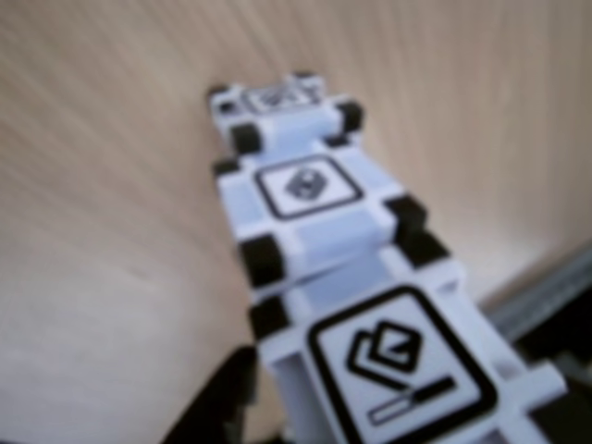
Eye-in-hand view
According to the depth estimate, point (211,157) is 15 cm from the camera.
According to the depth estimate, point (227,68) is 12 cm from the camera.
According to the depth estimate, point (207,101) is 13 cm from the camera.
